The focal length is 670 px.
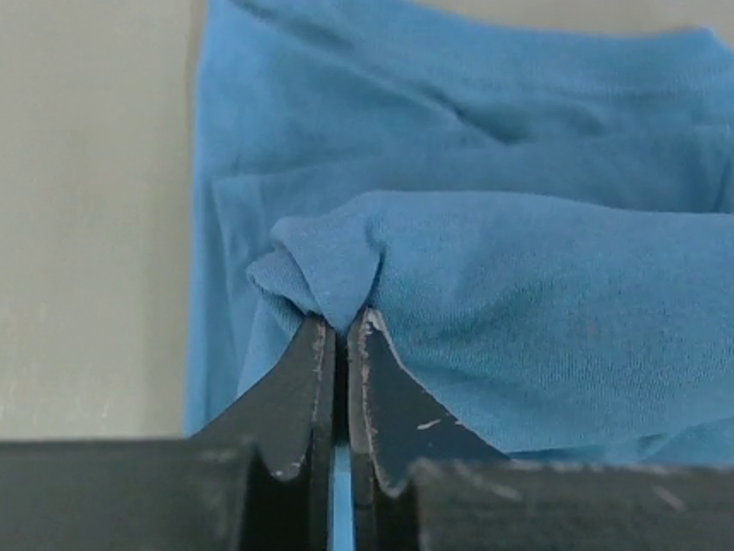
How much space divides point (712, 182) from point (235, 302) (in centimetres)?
19.9

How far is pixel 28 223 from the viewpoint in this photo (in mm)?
258

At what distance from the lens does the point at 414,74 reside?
0.867 feet

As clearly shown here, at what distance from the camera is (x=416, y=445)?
78 millimetres

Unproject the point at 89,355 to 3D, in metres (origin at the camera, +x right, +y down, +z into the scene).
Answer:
(-0.110, 0.032, 0.262)

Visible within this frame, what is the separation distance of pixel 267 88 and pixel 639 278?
156 mm

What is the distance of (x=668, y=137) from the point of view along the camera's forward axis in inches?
10.88

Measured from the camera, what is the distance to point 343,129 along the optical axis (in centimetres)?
26.3

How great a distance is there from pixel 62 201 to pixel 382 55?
140mm

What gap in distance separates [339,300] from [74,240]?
0.544 ft

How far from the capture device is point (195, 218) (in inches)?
10.12

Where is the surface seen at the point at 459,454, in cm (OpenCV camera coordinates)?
(0.5, 0.9, 3.5)

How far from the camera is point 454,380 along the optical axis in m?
0.16

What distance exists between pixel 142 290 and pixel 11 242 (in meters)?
0.06

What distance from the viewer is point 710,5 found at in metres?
0.28

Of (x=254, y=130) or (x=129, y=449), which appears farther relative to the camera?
(x=254, y=130)

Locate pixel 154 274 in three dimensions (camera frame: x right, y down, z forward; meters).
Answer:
(-0.085, 0.000, 0.264)

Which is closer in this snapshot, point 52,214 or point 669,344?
point 669,344

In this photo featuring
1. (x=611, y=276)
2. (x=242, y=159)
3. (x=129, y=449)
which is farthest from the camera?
(x=242, y=159)

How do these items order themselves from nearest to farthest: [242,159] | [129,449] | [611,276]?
[129,449] → [611,276] → [242,159]

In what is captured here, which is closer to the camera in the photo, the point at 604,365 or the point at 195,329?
the point at 604,365

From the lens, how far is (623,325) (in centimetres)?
16.9

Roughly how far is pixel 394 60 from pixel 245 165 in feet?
0.24
